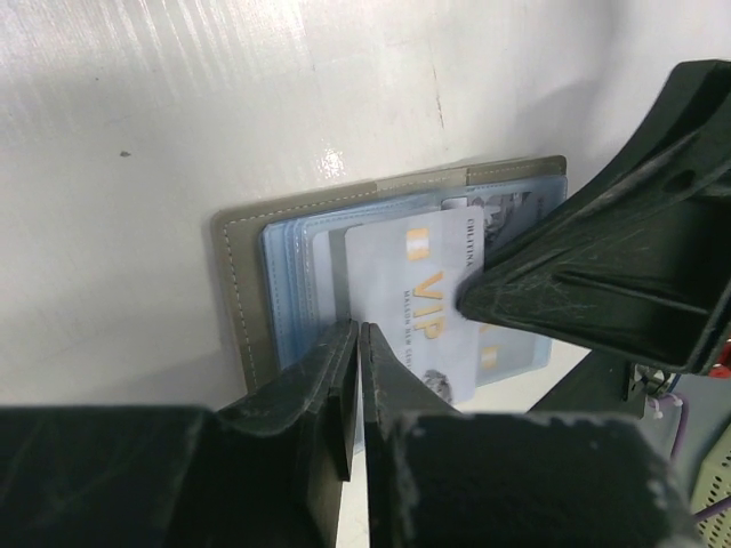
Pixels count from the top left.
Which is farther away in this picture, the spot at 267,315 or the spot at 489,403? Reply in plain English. From the camera's viewpoint, the farther of the spot at 267,315 and the spot at 489,403 is the spot at 489,403.
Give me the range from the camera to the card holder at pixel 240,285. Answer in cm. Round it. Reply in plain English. The camera is separated from the card holder at pixel 240,285 by 14 centimetres.
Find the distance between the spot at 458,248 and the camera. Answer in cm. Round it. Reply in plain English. From the lens, the spot at 458,248 is about 17 centimetres away.
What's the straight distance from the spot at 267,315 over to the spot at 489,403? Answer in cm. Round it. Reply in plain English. distance from the spot at 267,315 to the spot at 489,403 is roughly 15 centimetres
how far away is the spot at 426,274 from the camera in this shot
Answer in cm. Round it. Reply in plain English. The distance between the lens and the spot at 426,274 is 17 centimetres.
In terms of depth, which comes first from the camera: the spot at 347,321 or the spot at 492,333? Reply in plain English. In the comparison between the spot at 347,321 and the spot at 492,333, the closer to the camera is the spot at 347,321.
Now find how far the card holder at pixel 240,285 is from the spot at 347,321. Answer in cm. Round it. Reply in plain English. The 3D distance between the spot at 347,321 and the card holder at pixel 240,285 comes to 4 centimetres.
